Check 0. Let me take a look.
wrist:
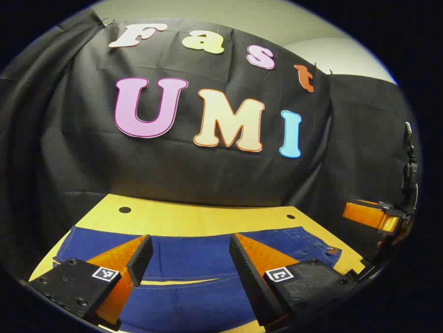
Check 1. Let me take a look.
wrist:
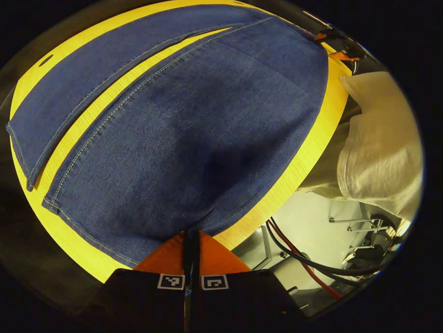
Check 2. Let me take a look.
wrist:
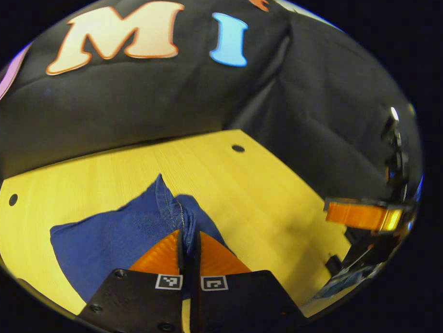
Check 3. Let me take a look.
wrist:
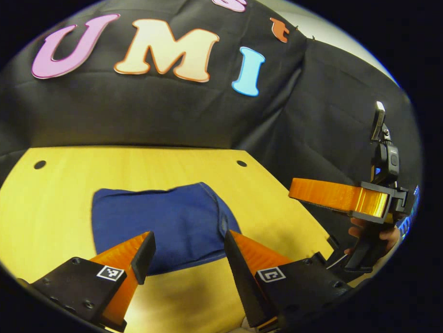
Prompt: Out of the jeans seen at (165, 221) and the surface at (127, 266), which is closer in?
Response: the surface at (127, 266)

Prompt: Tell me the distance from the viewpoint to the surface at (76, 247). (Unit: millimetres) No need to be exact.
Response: 149 millimetres

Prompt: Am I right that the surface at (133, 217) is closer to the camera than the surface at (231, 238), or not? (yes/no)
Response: no

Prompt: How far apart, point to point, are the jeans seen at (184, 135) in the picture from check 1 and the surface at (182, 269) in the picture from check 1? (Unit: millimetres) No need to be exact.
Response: 115 millimetres

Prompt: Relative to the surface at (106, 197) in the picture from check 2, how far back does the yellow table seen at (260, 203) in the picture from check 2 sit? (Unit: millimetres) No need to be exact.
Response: 129 millimetres

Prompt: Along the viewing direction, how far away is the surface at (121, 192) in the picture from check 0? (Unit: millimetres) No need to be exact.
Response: 567 millimetres

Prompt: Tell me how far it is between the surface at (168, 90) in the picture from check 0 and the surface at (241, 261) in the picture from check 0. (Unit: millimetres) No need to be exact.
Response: 626 millimetres

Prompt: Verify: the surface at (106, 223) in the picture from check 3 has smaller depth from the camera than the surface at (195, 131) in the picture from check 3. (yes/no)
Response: yes

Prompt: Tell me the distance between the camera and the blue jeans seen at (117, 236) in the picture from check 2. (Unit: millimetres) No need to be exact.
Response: 182 millimetres

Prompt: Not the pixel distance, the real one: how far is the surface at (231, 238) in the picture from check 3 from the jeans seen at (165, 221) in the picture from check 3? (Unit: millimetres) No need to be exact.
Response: 183 millimetres

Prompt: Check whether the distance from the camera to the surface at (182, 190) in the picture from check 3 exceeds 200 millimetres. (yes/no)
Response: yes

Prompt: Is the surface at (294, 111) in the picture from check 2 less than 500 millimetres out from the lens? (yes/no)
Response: no

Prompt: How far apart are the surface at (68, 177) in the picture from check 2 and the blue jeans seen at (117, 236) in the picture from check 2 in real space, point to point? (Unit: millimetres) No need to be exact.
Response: 266 millimetres

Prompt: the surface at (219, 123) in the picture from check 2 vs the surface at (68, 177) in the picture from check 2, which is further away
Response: the surface at (219, 123) in the picture from check 2

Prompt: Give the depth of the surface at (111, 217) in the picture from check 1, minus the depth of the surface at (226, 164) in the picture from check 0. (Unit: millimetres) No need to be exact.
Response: -549 millimetres

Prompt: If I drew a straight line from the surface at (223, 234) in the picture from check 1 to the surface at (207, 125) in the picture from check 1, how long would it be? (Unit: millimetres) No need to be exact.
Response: 115 millimetres

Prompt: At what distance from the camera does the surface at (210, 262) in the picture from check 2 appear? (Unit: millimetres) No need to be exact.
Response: 87 millimetres

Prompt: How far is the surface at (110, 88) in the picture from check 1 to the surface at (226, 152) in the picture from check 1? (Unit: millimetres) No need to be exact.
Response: 144 millimetres

